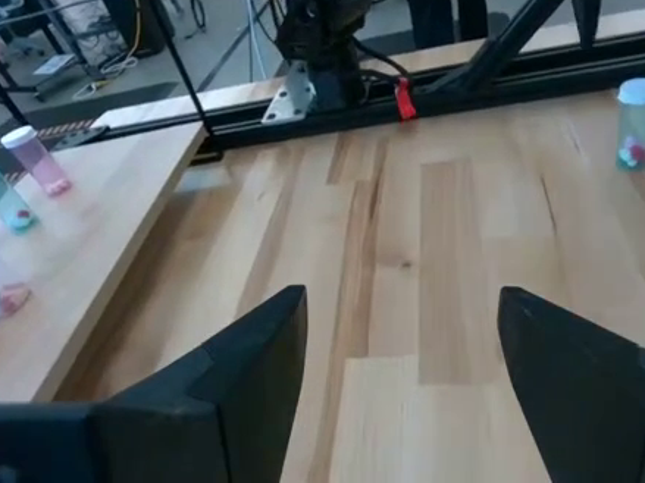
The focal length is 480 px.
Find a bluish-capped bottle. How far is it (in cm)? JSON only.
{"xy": [639, 124], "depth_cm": 34.3}
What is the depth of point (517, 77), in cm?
47.3
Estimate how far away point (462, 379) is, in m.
0.26
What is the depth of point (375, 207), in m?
0.40
